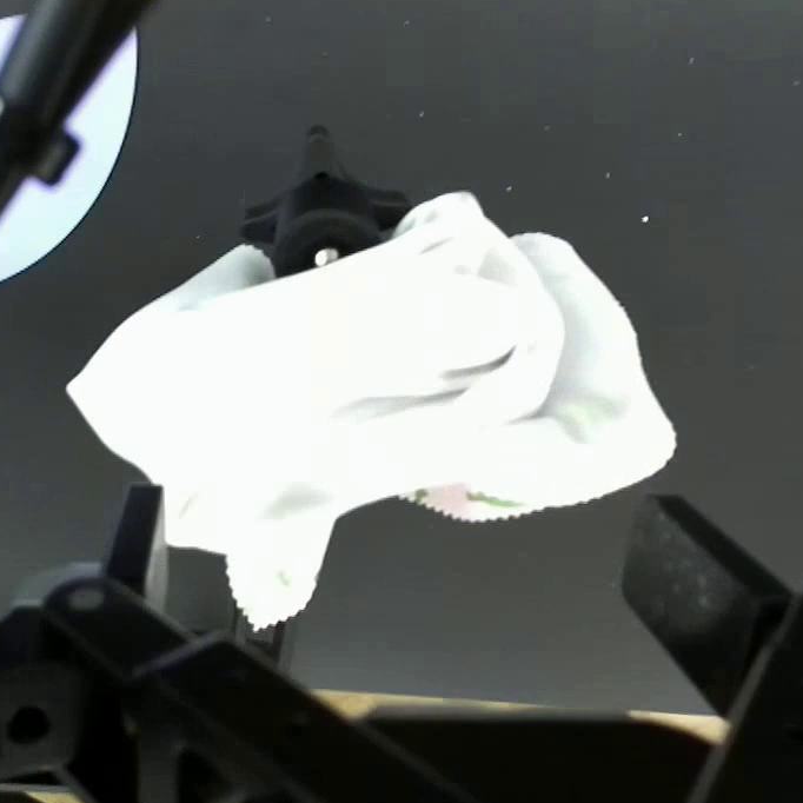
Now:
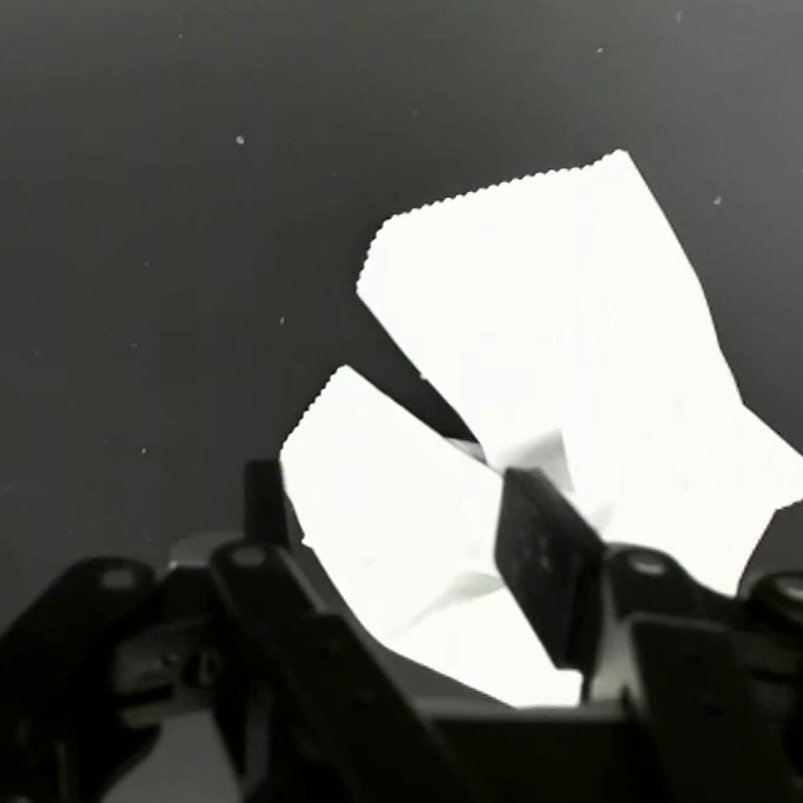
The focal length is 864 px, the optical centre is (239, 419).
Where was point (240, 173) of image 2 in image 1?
out of view
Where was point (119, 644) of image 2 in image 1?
on the gripper
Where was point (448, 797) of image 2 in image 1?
on the gripper
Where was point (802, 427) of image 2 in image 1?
out of view
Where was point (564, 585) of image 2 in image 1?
on the gripper
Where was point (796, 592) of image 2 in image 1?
on the gripper
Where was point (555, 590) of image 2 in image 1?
on the gripper
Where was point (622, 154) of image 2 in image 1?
out of view
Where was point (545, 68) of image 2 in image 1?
out of view
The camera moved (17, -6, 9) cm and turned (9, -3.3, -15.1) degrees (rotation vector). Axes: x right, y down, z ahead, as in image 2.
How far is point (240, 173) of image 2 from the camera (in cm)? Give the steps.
Same point in image 1: out of view, so can't triangulate
Depth by eye ~ 28.5 cm
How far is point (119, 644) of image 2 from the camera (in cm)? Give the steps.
Same point in image 1: it moves with the camera, so can't triangulate
Depth by eye ~ 11.0 cm
